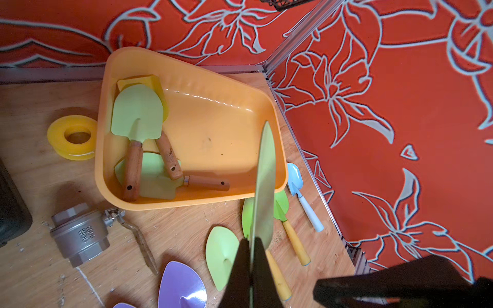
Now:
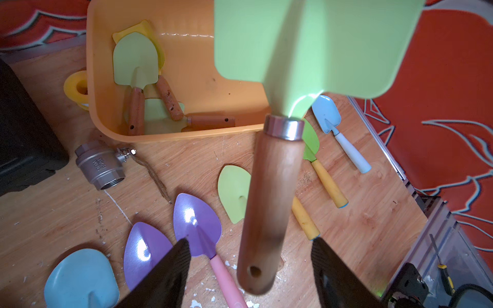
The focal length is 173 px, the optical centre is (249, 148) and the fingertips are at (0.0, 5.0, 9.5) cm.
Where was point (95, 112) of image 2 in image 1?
[101, 175]
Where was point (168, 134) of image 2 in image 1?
[170, 202]
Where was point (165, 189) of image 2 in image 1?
[152, 256]
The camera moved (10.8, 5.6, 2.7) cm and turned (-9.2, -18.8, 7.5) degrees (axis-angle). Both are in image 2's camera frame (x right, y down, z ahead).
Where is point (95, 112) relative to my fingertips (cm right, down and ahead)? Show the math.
Match in image 1: (101, 175)
Lens distortion: small
Without the rotation = (101, 175) rotated by (9.2, 18.8, -7.5) degrees = (183, 157)
Parallax in x = 183 - 95 = 88 px
Pixels from centre = 183 - 249 = -66 px
Depth = (focal length * move right - pixels from centre * move ahead) / parallax = (173 * 10.8 - (-66) * 2.7) / 88 = (1868.4 - (-178.2)) / 88 = 2046.6 / 88 = 23.3 cm
Right of the camera ≈ -20.8 cm
Down from the camera ≈ -4.6 cm
Offset = (right, down, depth) - fingertips = (-20.8, -4.6, 23.3) - (0.0, 5.0, 9.5) = (-20.8, -9.6, 13.8) cm
Between the fingers? no
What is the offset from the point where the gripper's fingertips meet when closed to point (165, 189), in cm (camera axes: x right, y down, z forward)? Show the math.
Match in image 1: (152, 256)
Lens distortion: small
Without the rotation = (152, 256) rotated by (9.2, 18.8, -7.5) degrees = (232, 218)
Parallax in x = 232 - 165 = 67 px
Pixels from centre = 232 - 249 = -17 px
Depth = (focal length * move right - pixels from centre * move ahead) / parallax = (173 * 10.8 - (-17) * 2.7) / 67 = (1868.4 - (-45.9)) / 67 = 1914.3 / 67 = 28.6 cm
Right of the camera ≈ -14.0 cm
Down from the camera ≈ 6.2 cm
Offset = (right, down, depth) - fingertips = (-14.0, 6.2, 28.6) - (0.0, 5.0, 9.5) = (-14.0, 1.2, 19.1) cm
Between the fingers? no
